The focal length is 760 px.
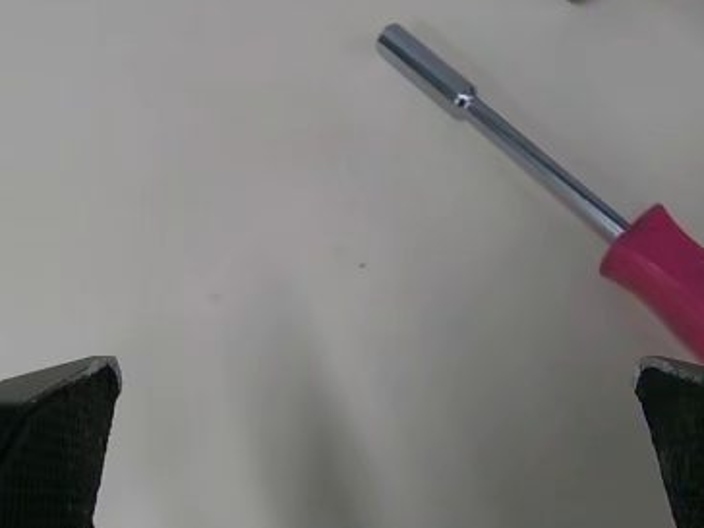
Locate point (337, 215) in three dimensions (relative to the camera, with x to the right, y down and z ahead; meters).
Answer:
(-0.004, -0.012, 0.195)

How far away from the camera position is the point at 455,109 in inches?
7.95

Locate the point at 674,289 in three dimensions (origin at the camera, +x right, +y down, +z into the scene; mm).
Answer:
(70, 6, 170)

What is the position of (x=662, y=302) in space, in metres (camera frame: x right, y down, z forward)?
(0.068, 0.009, 0.171)

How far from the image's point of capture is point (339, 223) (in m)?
0.194

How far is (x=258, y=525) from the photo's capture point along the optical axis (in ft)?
0.541

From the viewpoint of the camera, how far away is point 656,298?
171 mm

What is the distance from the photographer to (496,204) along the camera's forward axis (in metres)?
0.198

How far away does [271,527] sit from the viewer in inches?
6.49

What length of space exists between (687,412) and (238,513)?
107 mm

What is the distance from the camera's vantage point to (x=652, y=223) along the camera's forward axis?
0.581 feet

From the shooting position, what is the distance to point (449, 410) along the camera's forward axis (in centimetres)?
17.4

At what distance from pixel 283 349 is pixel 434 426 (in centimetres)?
4.0

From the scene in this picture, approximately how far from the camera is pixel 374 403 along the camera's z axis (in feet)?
0.578
